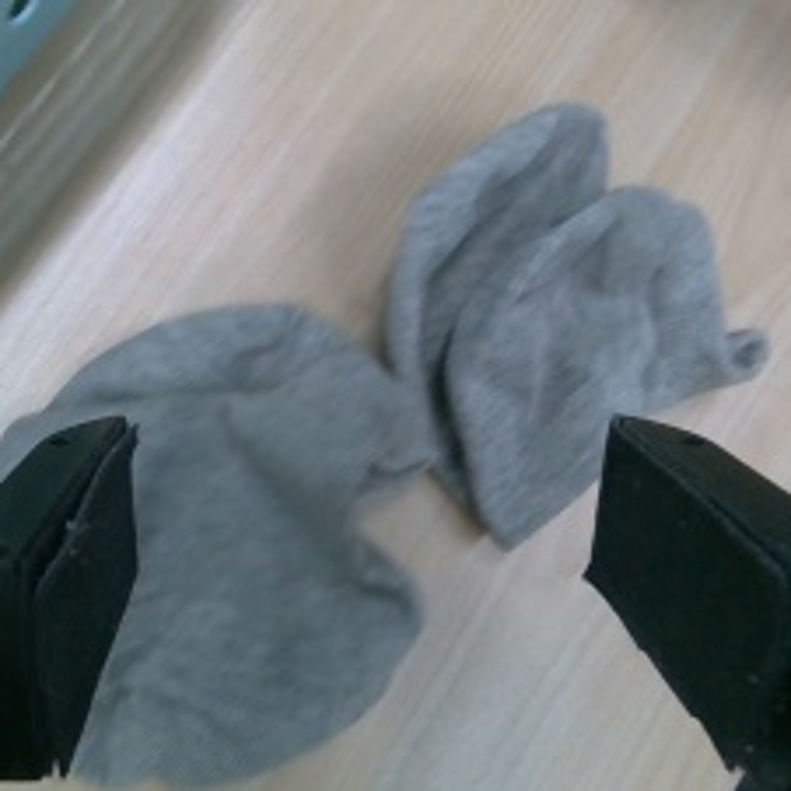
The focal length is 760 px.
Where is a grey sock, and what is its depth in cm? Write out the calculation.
Position in the image: (271, 617)
Edges: (178, 323), (291, 757)
Span in pixels = sqrt((291 - 178)^2 + (757 - 323)^2) = 448 px
True span: about 9.8 cm
Depth = focal length * true span / span in pixels = 760 * 9.8 / 448 = 16.6 cm
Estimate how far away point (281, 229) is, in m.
0.178
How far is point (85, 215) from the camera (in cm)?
16.9
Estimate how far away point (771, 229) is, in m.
0.204
